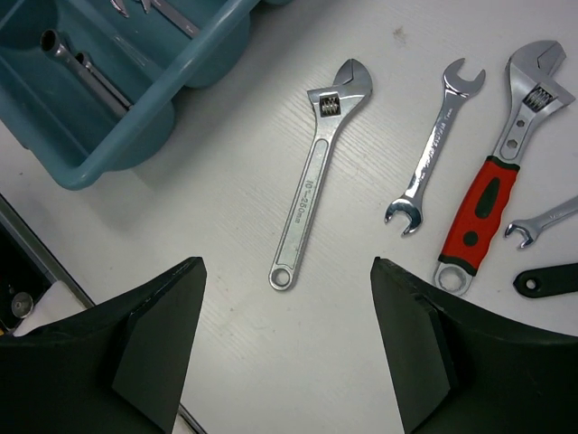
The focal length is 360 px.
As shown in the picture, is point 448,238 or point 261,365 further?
point 261,365

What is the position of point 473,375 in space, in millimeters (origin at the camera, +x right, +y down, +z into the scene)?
(35, 30, 66)

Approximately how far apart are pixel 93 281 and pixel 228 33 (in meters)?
0.30

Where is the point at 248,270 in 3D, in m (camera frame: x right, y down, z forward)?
(-0.038, 0.056, 0.364)

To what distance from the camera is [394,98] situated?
1.173 feet

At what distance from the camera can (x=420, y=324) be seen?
0.302ft

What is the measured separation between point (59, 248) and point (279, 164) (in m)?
0.28

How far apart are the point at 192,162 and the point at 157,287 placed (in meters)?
0.31

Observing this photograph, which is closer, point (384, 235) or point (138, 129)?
point (138, 129)

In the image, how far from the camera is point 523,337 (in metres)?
0.06

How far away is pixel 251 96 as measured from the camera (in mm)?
392

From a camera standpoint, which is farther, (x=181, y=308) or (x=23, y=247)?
(x=23, y=247)

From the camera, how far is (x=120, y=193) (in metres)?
0.41

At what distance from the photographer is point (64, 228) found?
0.42 m

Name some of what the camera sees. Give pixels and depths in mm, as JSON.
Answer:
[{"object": "small silver wrench", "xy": [542, 221], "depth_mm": 312}, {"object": "silver open-ended wrench", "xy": [433, 149], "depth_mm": 341}, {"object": "silver adjustable wrench", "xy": [316, 180], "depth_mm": 357}, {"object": "red-and-black-handled adjustable wrench", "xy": [498, 180], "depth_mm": 313}]

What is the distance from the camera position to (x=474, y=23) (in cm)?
35.1

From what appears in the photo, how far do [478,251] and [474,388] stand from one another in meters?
0.28

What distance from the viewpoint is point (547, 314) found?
0.30 meters
